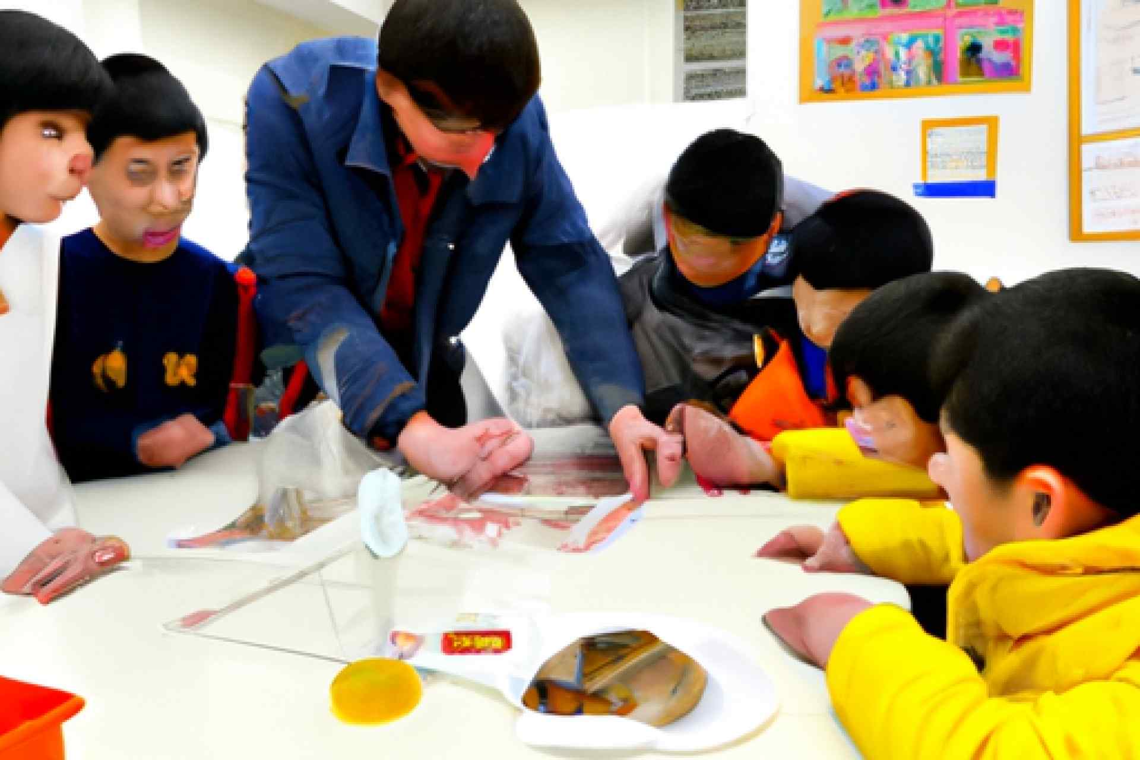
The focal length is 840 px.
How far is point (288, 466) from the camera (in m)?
0.807
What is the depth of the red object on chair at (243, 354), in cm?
99.6
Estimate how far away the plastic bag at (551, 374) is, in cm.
102.3
